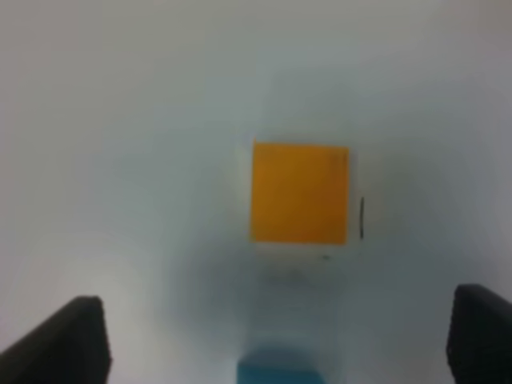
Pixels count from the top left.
Q: What's the vertical misalignment between the gripper heading and the light blue cube @ (278, 372), seen in the wrist cam? Measure in inches. Round it. Don't use digits.
A: down three inches
Q: How far forward of the tool tip is the orange cube @ (301, 192), along the tool axis? Measure in inches. Round it. Don't use digits.
A: three inches
Q: How far should the end effector advance along its axis to be level with the light blue cube @ (278, 372)? Measure in inches. Round it. Don't use digits.
A: three inches
